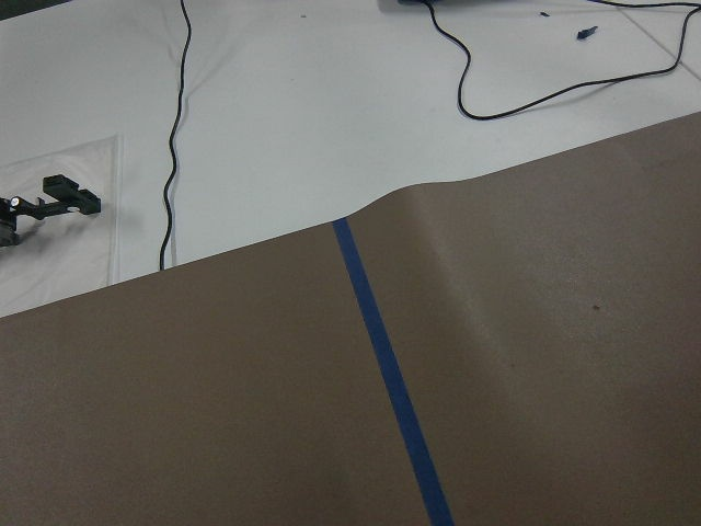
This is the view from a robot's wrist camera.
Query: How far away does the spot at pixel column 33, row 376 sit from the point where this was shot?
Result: 0.311 meters
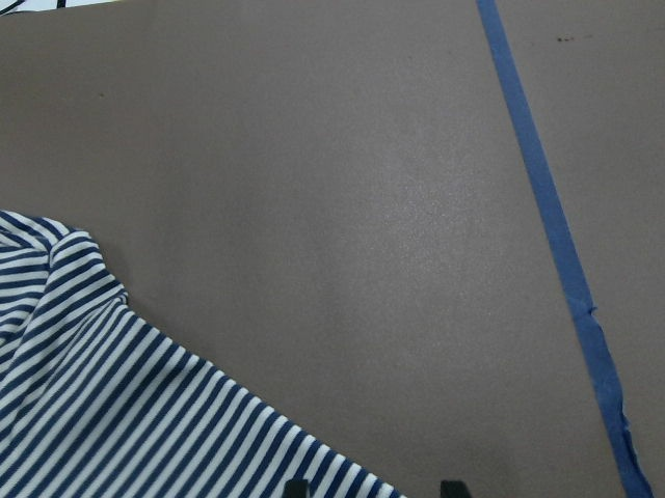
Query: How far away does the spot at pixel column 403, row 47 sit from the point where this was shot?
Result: 0.261 meters
